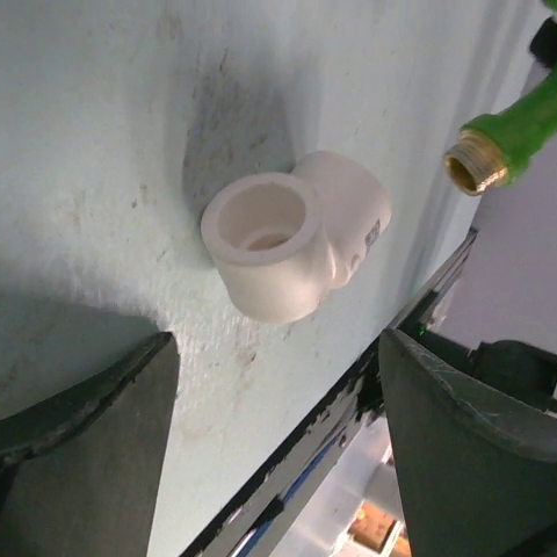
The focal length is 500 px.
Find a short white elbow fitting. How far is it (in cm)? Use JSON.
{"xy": [296, 244], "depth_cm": 12.8}
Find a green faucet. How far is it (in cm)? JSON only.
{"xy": [487, 159], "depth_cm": 17.4}
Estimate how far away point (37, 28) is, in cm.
8.2
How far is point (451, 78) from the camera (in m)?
0.311
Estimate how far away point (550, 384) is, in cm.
44.0
